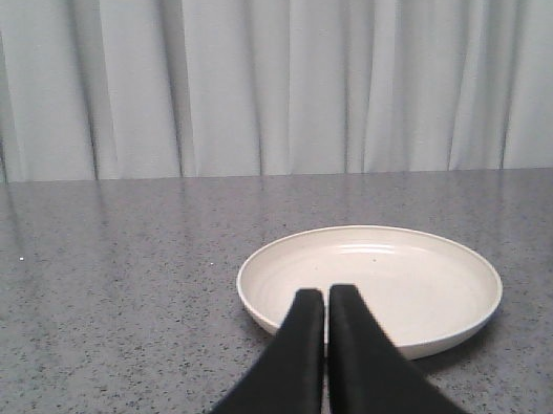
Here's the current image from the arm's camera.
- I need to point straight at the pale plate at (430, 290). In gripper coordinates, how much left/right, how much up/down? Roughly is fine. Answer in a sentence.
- Move the gripper 0.09 meters to the right and 0.15 meters down.
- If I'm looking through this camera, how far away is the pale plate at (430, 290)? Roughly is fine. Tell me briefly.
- It's roughly 0.41 meters from the lens.
